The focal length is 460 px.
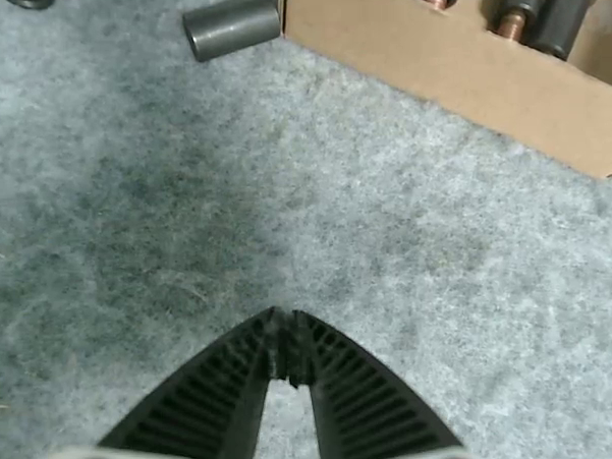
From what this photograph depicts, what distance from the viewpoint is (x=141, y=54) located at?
0.595ft

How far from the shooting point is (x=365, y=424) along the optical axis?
0.288ft

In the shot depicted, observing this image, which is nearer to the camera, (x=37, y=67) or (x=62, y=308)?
(x=62, y=308)

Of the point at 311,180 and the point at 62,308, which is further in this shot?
the point at 311,180

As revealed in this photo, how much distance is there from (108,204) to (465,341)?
0.138 m

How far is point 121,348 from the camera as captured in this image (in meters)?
0.152

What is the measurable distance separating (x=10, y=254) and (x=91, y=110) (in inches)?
2.31

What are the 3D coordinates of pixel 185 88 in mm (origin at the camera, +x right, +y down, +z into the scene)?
(-46, -55, 180)

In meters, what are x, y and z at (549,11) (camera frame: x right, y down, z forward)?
(0.100, -0.089, 0.186)

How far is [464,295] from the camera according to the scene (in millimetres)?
171

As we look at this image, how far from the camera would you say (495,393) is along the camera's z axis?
6.42 inches

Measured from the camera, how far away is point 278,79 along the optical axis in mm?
186

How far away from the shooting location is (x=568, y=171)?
0.625 ft

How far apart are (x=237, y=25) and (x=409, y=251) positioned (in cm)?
10.7

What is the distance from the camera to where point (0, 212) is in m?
0.161

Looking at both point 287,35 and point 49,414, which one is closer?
point 49,414

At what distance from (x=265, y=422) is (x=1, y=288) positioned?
0.098m
